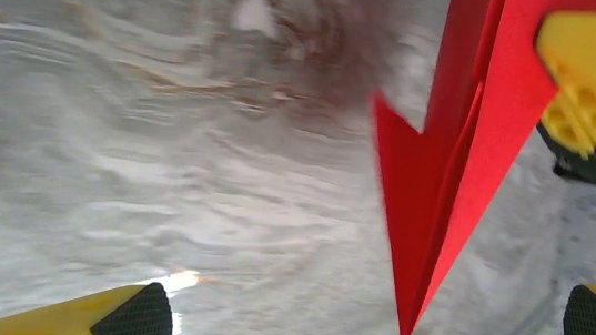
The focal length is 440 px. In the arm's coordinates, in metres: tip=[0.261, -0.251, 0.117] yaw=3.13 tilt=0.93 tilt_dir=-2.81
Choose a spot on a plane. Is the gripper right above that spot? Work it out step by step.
Plane: at (478, 134)
Going straight down, the gripper lands at: (139, 210)
Gap right in the picture ≈ 0.081 m
Gap up in the picture ≈ 0.027 m
Picture right, in the arm's axes = (cos(yaw), sin(yaw)) = (cos(3.13), sin(3.13)) = (-1.000, 0.012)
Picture up, in the arm's axes = (-sin(yaw), cos(yaw)) = (-0.012, -1.000)
Move = gap right × picture right + gap up × picture up = 0.081 × (-1.000, 0.012) + 0.027 × (-0.012, -1.000) = (-0.081, -0.026) m
Target = tip + move = (0.261, -0.251) + (-0.081, -0.026) = (0.180, -0.277) m
Length of the move = √((-0.081)² + (-0.026)²) = 0.085 m
Lined up (within 0.02 m)? 0.085 ≥ 0.02, so no
